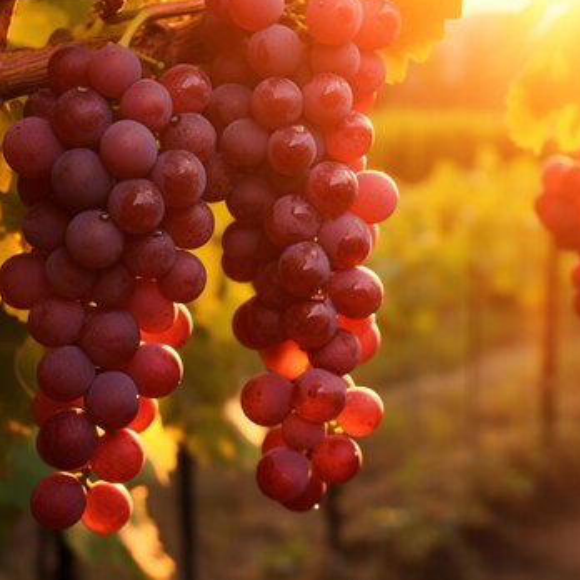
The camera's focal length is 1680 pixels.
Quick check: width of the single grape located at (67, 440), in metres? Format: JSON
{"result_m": 0.020}

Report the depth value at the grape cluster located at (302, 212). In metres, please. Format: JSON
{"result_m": 0.587}

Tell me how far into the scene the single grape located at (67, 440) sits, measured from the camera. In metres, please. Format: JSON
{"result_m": 0.557}

